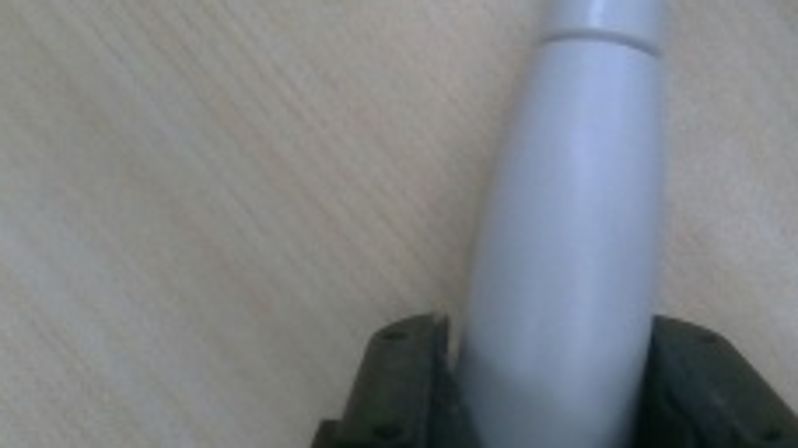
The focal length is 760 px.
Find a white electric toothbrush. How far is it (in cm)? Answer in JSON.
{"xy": [568, 239], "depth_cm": 8.3}
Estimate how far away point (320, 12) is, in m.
0.11
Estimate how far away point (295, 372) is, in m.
0.12
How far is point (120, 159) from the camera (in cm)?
11.6
